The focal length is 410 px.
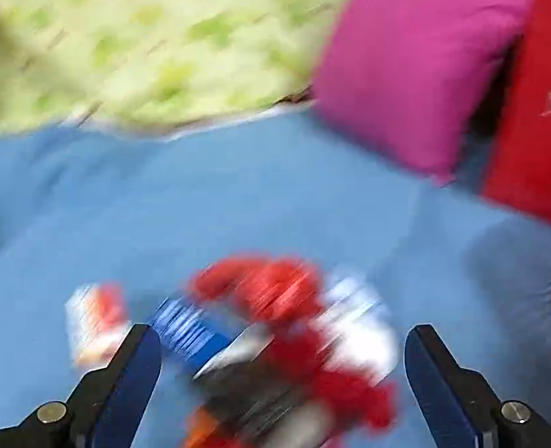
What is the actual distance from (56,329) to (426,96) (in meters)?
0.57

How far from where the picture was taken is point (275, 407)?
23.8 cm

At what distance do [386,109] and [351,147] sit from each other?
0.10 meters

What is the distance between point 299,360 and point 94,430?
0.24 meters

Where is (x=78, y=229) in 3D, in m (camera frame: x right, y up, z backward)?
(-0.274, -0.007, -0.523)

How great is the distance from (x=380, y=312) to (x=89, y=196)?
17.96 inches

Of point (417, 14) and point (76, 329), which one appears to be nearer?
point (76, 329)

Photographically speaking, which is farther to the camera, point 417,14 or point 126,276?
point 417,14

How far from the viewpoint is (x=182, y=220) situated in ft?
1.73

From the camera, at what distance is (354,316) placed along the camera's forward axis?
326mm

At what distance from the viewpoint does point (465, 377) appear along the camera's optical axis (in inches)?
3.40

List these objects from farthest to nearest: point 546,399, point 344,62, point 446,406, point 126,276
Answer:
point 344,62 > point 126,276 > point 546,399 > point 446,406

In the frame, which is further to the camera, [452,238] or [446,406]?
[452,238]

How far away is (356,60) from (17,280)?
61.5cm

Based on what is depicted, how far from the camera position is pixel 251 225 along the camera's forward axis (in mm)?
512

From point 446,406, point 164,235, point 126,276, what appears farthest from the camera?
point 164,235

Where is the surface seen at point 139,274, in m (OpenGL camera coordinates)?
(-0.156, -0.058, -0.448)

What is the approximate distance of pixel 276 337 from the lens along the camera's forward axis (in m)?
0.32

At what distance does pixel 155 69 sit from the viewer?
841 millimetres

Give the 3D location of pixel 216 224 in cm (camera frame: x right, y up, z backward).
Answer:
(-7.6, -0.1, -51.6)

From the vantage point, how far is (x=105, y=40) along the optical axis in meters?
0.80

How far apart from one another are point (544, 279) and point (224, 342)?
372mm

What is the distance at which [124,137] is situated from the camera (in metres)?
0.70
